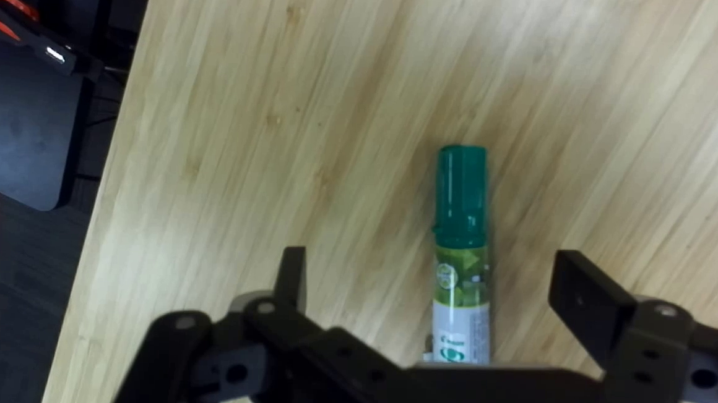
Question: Camera-to-spot at (429, 100) range? Give it in cm. Round it. Say it as you would aloud.
Answer: Seventeen centimetres.

Question: I need the actual distance from the spot at (268, 12) to the green marker seen at (462, 261), not the on-screen one. Give it in cm. Round it. Say it as you would aloud.
Answer: Twelve centimetres.

Question: ok so the spot at (70, 218) and the spot at (351, 148), which one is further away from the camera in this shot
Answer: The spot at (70, 218).

